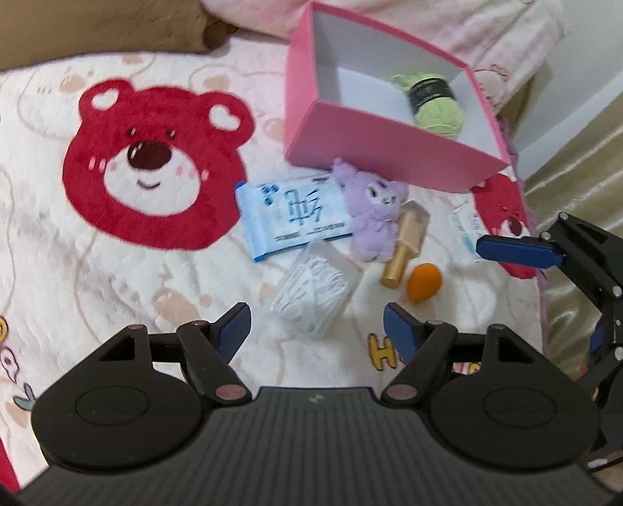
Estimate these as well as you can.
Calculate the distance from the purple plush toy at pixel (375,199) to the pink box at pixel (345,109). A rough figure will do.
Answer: Best guess: 4 in.
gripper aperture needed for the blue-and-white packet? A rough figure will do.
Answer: 3 in wide.
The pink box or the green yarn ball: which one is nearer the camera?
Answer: The pink box, I think.
